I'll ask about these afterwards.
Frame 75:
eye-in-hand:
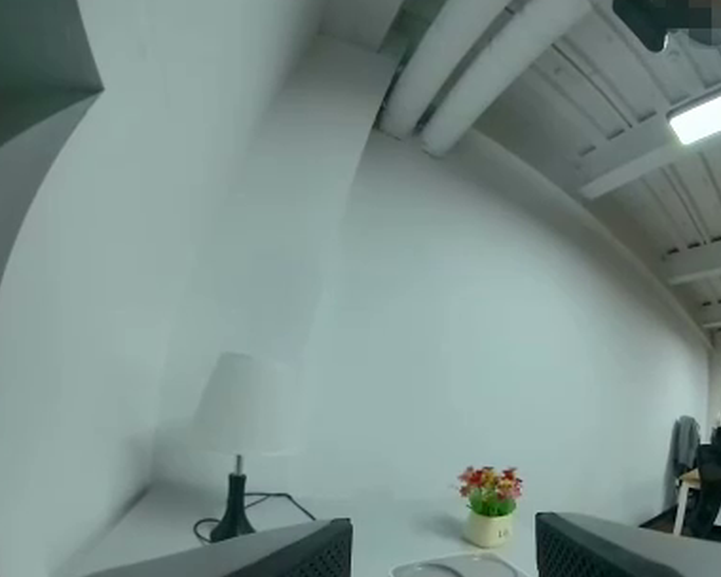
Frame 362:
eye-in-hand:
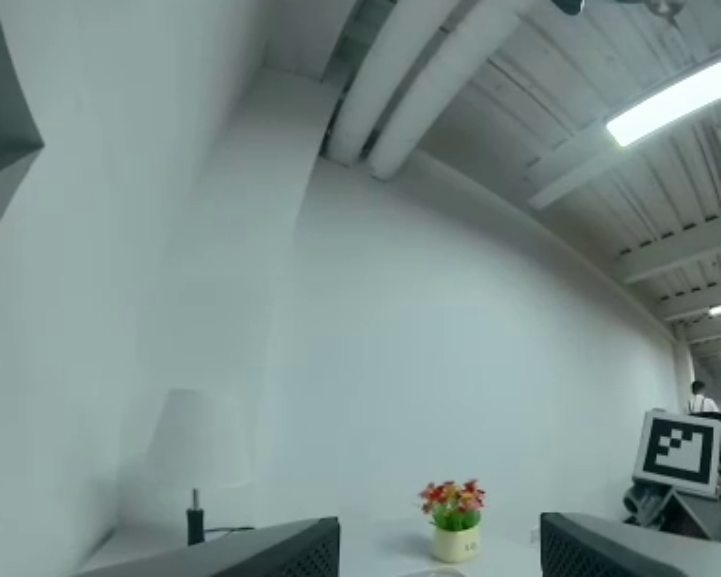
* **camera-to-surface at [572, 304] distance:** 71.5 in
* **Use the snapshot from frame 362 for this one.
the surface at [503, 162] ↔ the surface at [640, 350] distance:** 95.2 in
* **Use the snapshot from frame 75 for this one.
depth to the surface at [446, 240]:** 53.6 in
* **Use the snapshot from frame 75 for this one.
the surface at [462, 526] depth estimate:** 21.3 in
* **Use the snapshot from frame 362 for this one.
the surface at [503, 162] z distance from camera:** 77.8 in
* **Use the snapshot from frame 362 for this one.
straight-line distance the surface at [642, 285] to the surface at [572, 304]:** 71.5 in
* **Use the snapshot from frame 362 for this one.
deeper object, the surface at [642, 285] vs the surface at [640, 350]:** the surface at [642, 285]
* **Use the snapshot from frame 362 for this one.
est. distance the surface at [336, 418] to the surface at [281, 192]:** 34.7 in
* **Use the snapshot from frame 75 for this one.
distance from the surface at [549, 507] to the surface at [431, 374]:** 43.8 in
